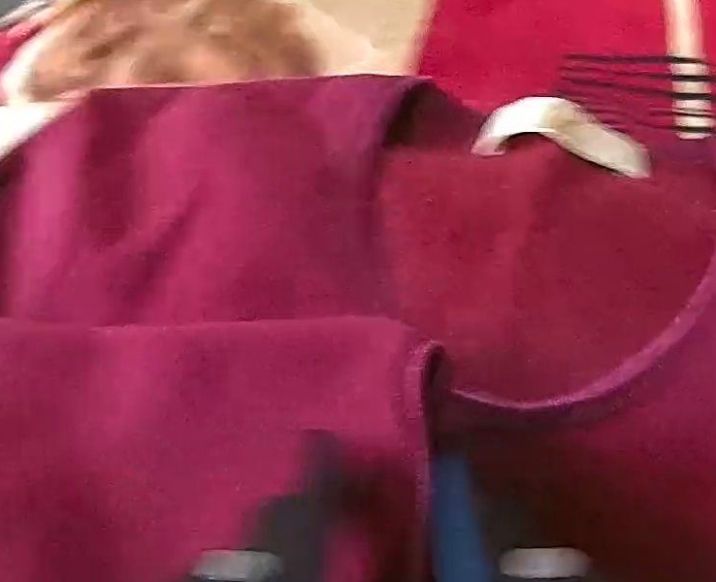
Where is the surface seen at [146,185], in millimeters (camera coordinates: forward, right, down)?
(174, -65, -32)

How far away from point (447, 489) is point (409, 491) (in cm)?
1.4

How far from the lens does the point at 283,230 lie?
15.4 cm

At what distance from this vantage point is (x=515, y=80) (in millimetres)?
255

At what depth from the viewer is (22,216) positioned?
186 mm

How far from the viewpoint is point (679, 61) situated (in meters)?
0.233

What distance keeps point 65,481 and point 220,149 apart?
10.1 centimetres

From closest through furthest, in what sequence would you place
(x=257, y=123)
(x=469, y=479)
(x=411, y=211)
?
(x=469, y=479)
(x=411, y=211)
(x=257, y=123)

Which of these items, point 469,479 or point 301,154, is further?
point 301,154

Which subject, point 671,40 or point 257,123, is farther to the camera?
point 671,40

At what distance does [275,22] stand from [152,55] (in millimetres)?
67

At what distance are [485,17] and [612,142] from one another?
15.4 centimetres

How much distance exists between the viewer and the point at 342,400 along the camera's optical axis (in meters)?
0.126

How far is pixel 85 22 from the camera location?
30.0 centimetres

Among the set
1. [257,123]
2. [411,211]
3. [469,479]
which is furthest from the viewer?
[257,123]

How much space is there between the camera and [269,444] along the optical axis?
12.4 centimetres

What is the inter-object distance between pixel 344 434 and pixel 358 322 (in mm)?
26

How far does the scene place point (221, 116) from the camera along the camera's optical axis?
17.7 cm

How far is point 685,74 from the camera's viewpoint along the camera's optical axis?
23.0cm

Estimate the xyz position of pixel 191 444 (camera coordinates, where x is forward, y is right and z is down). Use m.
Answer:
(0.128, -0.037, 0.034)

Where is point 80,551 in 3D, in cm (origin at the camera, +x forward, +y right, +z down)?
(11.9, -6.5, 6.0)

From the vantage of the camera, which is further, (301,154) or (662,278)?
(301,154)

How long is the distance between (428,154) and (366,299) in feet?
0.148
